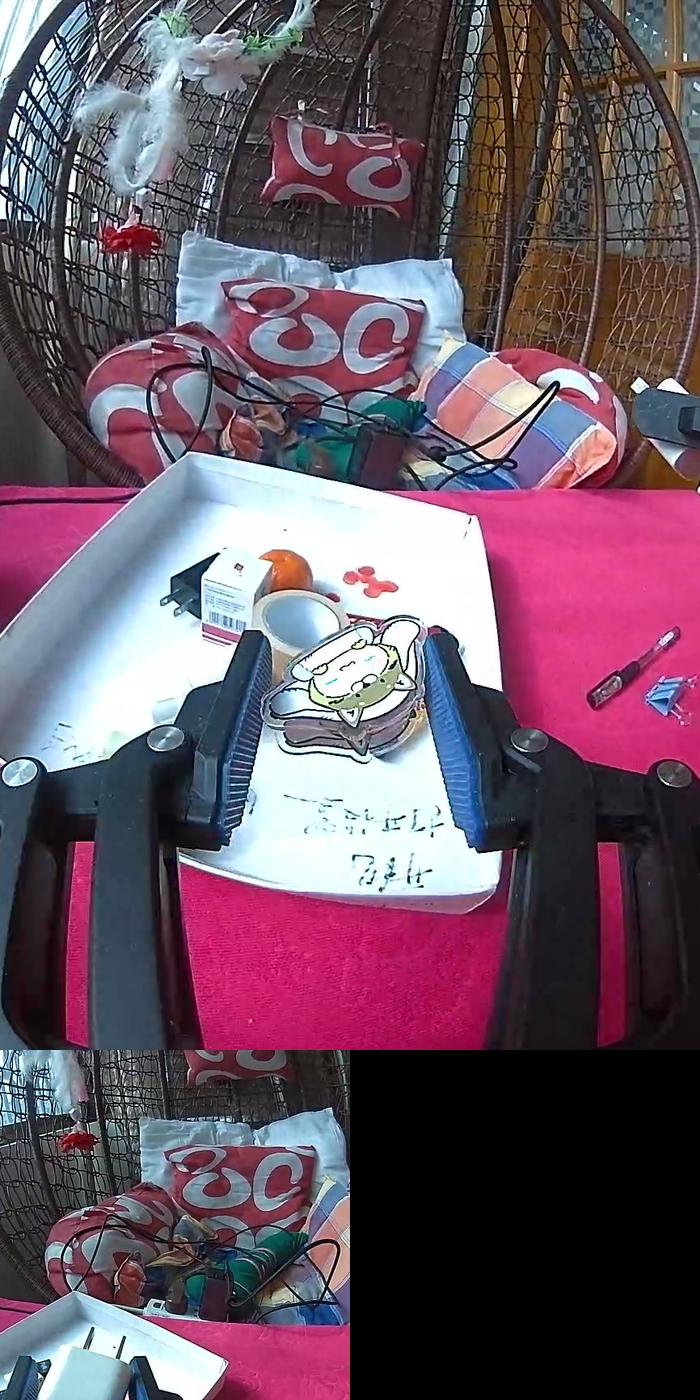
measured distance the surface at (89, 1361) to the white USB charger plug located at (85, 1394): 1 centimetre
the white USB charger plug located at (85, 1394) distance to camera: 9 centimetres
line length the surface at (90, 1208) to the surface at (143, 1341): 31 centimetres
distance camera to the surface at (118, 1316): 40 centimetres
the surface at (99, 1170) depth (from camera): 84 centimetres
